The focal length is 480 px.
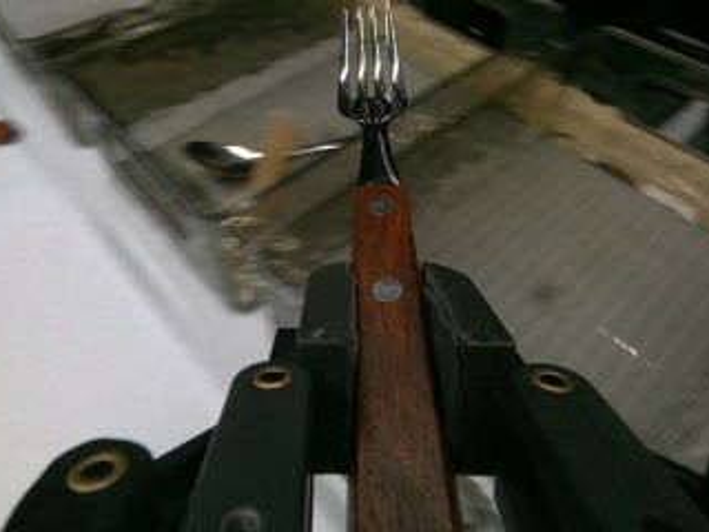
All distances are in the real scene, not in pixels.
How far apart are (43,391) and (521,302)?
0.244 meters

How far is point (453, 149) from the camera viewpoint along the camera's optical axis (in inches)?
10.33

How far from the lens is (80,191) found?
0.979ft

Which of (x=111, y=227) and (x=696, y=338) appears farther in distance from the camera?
(x=111, y=227)

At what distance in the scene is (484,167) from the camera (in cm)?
30.4

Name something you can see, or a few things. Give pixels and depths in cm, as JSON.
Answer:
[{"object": "wooden-handled spoon", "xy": [244, 156], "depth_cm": 29.8}, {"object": "fork", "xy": [384, 275], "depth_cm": 10.1}]

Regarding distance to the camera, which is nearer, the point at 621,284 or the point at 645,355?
the point at 645,355

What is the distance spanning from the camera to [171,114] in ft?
1.104

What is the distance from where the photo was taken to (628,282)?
27.1 centimetres

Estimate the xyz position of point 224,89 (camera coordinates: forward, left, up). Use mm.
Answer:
(349, 95, 129)

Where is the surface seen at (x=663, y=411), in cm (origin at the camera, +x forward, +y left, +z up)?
(22.8, -14.4, -6.8)

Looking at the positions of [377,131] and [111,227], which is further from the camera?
[111,227]

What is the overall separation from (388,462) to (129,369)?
0.198 meters

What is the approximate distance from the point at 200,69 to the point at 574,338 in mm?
317

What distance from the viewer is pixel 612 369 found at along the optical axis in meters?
0.240

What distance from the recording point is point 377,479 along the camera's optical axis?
0.222ft

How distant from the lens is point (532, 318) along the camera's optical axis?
0.256 m

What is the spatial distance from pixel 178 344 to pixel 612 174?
288mm
